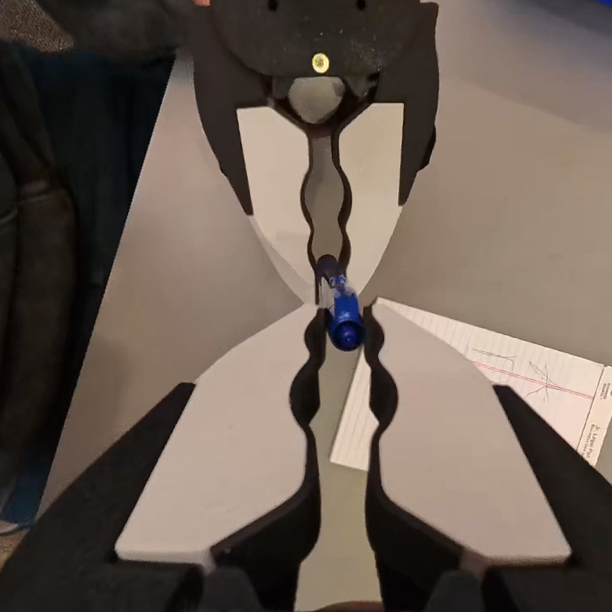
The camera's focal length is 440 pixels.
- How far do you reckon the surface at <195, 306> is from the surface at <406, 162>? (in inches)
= 7.6
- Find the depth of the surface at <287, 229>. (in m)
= 0.198
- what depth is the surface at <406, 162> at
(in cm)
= 18.8
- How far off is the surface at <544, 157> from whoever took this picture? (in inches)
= 12.8
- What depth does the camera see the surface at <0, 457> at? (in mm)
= 399
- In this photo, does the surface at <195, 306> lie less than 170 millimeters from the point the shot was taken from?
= no
